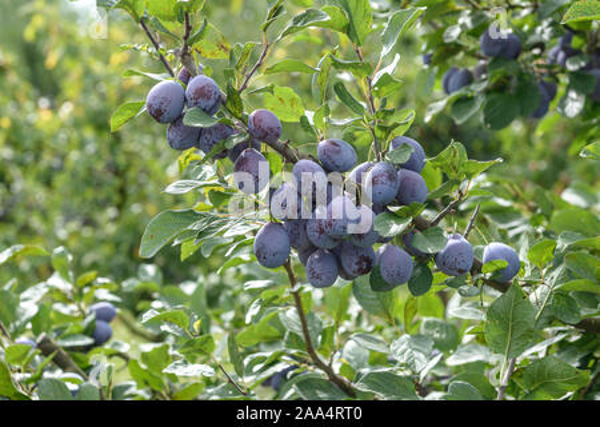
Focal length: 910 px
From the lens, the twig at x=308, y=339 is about 100.2 cm away.
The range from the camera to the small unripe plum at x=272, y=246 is 81.6 cm.
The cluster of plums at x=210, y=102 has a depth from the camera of 79.1 cm.
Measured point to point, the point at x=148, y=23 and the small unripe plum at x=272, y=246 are 23.4 cm apart.
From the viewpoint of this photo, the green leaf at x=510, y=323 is 86.2 cm away.
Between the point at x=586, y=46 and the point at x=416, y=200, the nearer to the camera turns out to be the point at x=416, y=200.
